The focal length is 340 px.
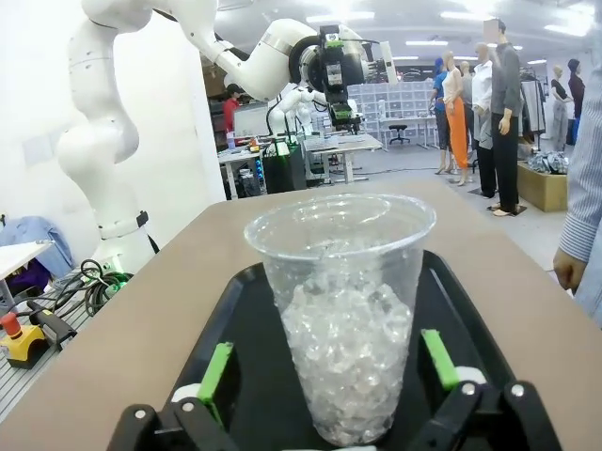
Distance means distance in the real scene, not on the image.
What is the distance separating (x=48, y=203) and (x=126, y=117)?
1888mm

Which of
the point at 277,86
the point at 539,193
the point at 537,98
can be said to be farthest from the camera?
the point at 537,98

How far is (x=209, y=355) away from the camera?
0.958 feet

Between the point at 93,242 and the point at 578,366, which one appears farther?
the point at 93,242

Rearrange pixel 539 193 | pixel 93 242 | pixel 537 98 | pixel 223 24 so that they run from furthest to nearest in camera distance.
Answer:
1. pixel 223 24
2. pixel 537 98
3. pixel 539 193
4. pixel 93 242

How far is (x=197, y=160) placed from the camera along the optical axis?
5.847ft

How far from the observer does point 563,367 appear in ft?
0.60

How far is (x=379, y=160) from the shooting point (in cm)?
512.9

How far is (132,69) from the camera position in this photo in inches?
62.20

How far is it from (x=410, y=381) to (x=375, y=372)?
0.09m

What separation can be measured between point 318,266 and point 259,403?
151mm

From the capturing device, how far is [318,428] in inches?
7.57

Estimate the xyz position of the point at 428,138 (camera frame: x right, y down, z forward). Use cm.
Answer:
(220.7, -162.2, 524.4)

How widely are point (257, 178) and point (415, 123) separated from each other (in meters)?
3.11

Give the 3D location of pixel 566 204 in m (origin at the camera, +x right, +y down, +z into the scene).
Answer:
(2.815, -0.333, 2.756)

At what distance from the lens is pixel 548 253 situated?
2111 mm

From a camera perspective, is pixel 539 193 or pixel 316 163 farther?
pixel 316 163

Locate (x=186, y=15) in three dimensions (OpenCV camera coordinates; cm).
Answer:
(-22.0, -44.8, 57.1)

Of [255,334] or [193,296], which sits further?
[193,296]

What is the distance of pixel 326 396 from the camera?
0.541 feet

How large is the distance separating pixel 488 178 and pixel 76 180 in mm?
3817

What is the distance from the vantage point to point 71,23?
4.999 feet

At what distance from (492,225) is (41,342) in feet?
2.78
